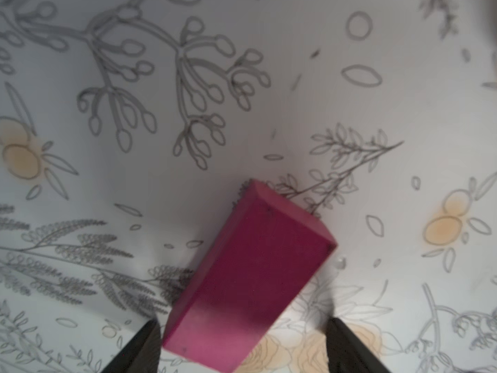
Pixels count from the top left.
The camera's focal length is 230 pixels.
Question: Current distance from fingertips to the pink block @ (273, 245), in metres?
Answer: Straight-line range from the fingertips to the pink block @ (273, 245): 0.048 m.

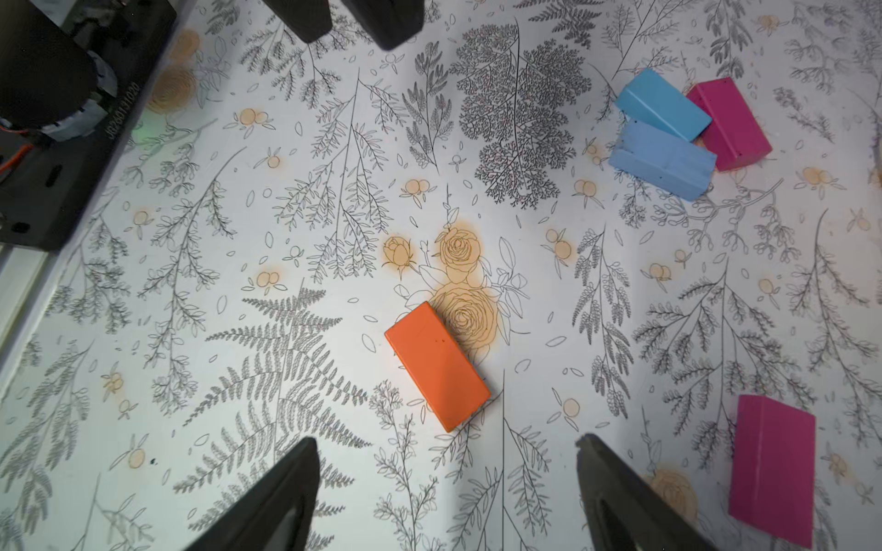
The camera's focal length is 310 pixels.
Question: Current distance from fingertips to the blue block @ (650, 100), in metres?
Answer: Straight-line range from the fingertips to the blue block @ (650, 100): 0.256 m.

